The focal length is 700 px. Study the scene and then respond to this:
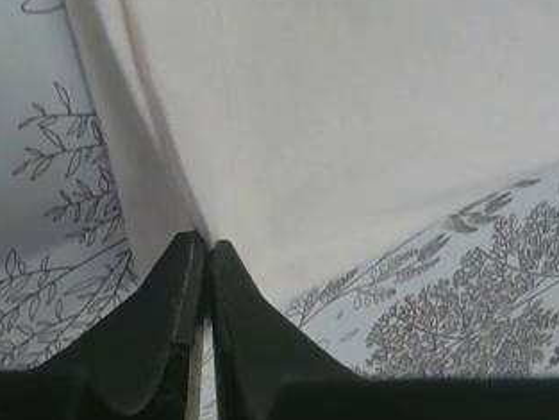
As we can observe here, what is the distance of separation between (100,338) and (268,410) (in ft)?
0.179

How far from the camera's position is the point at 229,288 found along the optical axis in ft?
0.360

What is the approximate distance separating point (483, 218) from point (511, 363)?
94mm

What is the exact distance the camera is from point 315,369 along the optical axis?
0.081 metres

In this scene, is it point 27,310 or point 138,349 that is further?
point 27,310

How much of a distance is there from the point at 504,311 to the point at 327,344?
8.6cm

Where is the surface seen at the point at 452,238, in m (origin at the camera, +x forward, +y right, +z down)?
(0.232, 0.055, 0.009)

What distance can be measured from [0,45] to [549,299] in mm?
238

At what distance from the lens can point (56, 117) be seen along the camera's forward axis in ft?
0.445

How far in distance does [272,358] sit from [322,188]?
0.099m

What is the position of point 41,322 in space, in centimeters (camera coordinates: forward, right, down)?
(16.1, -5.5, 2.6)

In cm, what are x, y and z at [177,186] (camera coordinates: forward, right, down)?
(15.1, -2.2, -0.5)

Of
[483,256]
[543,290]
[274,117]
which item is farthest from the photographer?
[543,290]

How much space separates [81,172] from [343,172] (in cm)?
6.8

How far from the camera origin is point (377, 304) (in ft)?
0.749

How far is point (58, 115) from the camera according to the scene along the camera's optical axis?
136mm

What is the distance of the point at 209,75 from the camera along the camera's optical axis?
0.146 metres

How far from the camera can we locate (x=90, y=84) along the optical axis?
13.5 centimetres

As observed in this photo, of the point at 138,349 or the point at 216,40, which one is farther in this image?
the point at 216,40

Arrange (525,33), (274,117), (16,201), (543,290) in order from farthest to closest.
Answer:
(543,290) > (525,33) > (274,117) > (16,201)

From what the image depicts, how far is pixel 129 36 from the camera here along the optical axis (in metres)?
0.134

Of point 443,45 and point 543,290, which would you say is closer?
point 443,45

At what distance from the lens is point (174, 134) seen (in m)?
0.145
